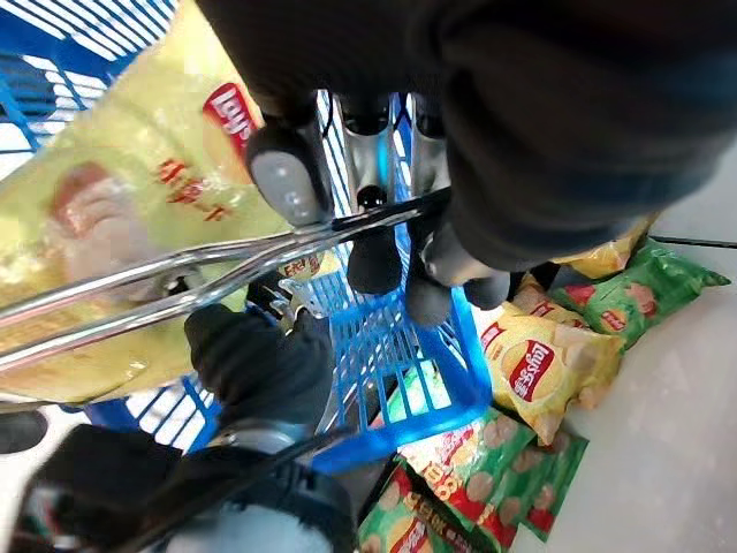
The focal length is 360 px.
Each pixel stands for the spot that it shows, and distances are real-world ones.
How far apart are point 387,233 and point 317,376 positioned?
0.307 ft

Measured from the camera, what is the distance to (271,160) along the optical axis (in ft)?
0.307

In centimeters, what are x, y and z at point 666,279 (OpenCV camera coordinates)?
(46.9, -2.8, 58.5)

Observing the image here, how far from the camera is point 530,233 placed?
0.224ft

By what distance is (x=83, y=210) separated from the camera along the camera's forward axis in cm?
17.7

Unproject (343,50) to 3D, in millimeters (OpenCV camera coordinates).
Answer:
(-6, -43, 63)

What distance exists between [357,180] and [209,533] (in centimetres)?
12.4

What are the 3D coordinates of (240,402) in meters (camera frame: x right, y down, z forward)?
(-0.063, 0.049, 0.167)

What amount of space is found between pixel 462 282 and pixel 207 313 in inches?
5.27

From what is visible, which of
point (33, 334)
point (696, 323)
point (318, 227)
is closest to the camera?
point (318, 227)

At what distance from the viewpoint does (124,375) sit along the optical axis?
0.658 feet

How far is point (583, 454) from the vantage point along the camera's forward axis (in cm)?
61.4

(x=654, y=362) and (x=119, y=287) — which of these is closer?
(x=119, y=287)

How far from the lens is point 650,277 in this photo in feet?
1.950

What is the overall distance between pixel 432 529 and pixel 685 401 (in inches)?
17.12

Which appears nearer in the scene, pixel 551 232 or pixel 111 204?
pixel 551 232

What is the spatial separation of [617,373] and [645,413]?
0.073 metres

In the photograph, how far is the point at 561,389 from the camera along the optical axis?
54.5 cm

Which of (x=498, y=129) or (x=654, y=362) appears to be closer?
(x=498, y=129)

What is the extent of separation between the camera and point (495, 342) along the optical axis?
1.935 ft

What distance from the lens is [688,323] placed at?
570 millimetres

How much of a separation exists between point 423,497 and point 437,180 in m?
0.614

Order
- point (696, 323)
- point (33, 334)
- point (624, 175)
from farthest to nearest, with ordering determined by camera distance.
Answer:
point (696, 323)
point (33, 334)
point (624, 175)
